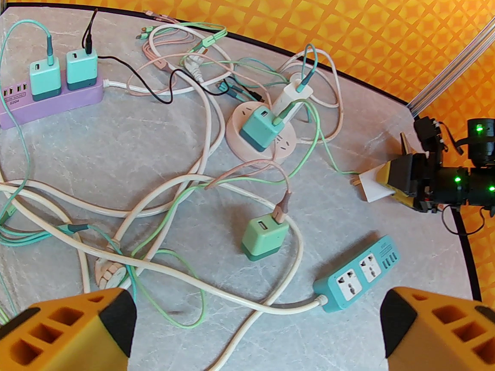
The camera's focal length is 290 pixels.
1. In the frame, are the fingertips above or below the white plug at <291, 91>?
below
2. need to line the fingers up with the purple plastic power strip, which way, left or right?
left
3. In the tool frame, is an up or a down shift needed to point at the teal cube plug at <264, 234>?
down
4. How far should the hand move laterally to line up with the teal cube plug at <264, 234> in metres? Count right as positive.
+0.026
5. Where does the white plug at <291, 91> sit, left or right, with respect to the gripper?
right
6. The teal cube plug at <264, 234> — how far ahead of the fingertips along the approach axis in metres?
0.153
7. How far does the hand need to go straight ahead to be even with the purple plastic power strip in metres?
0.207
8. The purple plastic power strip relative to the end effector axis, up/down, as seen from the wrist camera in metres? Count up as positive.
+0.030
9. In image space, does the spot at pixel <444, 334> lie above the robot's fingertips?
no
